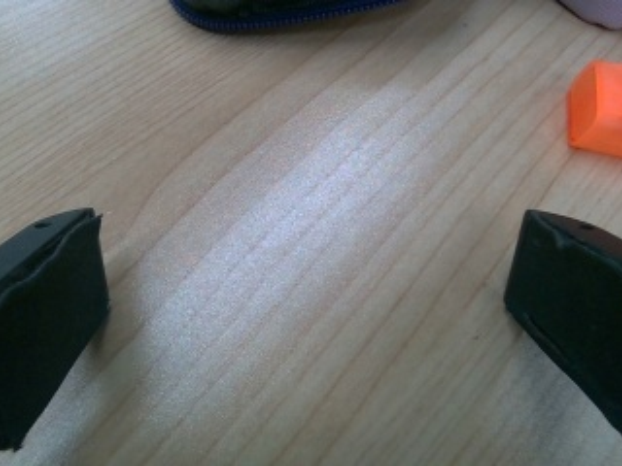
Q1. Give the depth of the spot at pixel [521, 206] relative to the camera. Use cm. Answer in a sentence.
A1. In camera coordinates, the spot at pixel [521, 206] has a depth of 11.2 centimetres.

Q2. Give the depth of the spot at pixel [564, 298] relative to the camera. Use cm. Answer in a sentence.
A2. In camera coordinates, the spot at pixel [564, 298] has a depth of 7.7 centimetres.

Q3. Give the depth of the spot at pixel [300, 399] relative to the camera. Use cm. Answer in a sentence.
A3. In camera coordinates, the spot at pixel [300, 399] has a depth of 8.9 centimetres.

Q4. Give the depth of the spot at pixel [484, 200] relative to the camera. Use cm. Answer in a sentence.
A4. In camera coordinates, the spot at pixel [484, 200] has a depth of 11.2 centimetres.

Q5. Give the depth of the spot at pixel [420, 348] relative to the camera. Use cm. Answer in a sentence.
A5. In camera coordinates, the spot at pixel [420, 348] has a depth of 9.6 centimetres.

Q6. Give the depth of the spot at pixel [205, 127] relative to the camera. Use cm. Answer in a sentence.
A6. In camera coordinates, the spot at pixel [205, 127] has a depth of 11.4 centimetres.

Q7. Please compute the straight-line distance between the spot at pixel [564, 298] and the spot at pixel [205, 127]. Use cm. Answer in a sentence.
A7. The distance from the spot at pixel [564, 298] to the spot at pixel [205, 127] is 9.2 centimetres.

